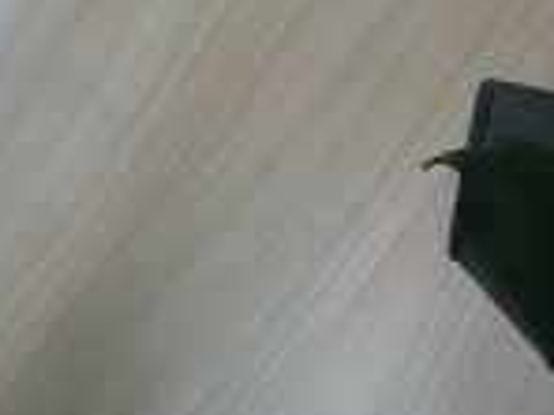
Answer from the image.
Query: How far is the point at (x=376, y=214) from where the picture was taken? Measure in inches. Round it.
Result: 8
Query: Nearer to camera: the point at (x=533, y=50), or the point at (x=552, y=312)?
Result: point at (x=552, y=312)
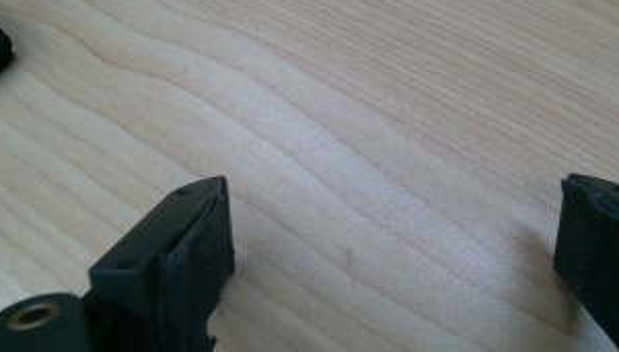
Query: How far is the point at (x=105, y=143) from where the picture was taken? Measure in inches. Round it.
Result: 5
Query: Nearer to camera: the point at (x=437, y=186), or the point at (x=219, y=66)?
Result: point at (x=437, y=186)
